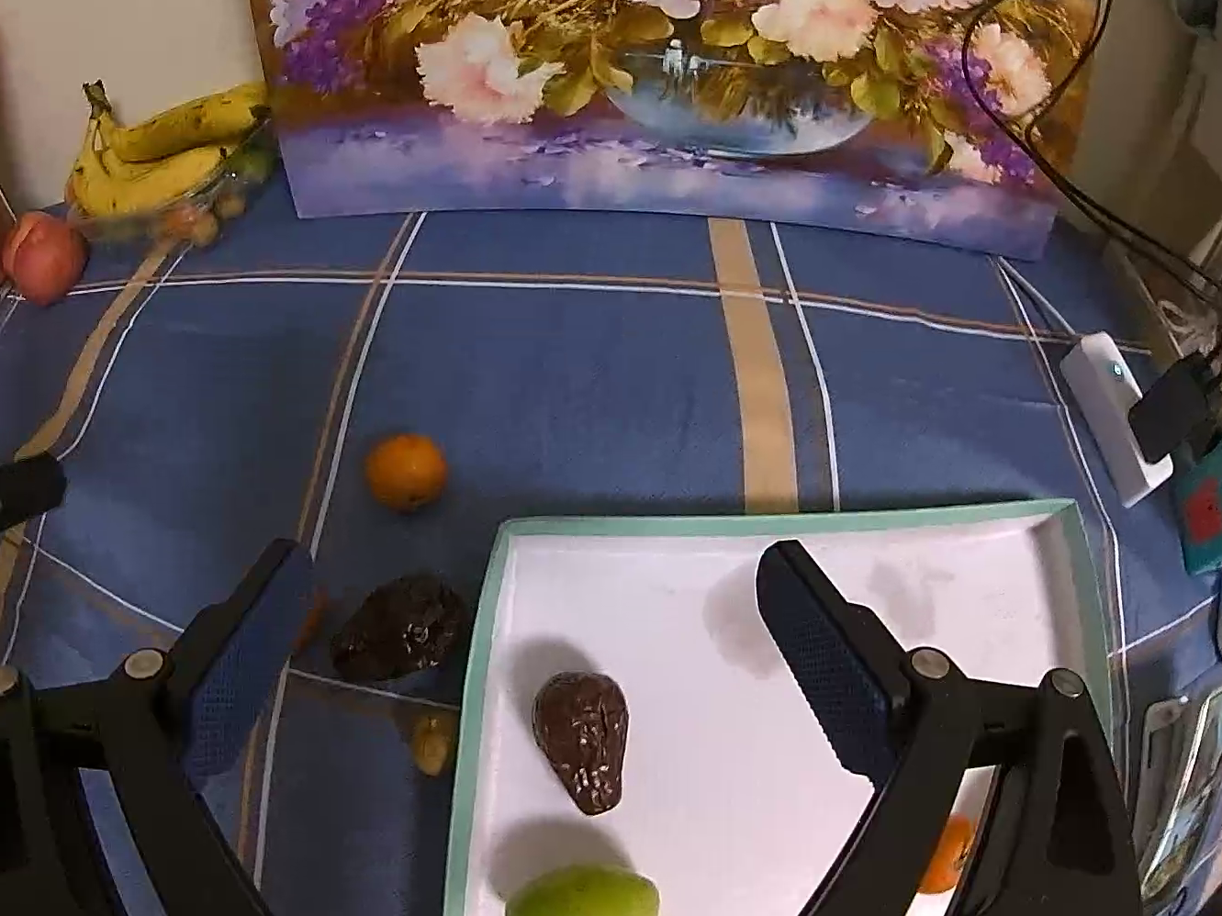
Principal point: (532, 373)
Q: Where is the dark brown wrinkled date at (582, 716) located with respect to the camera? Answer as x, y, z in mm, with axes x right, y down, z forward.
A: 17, 109, 165
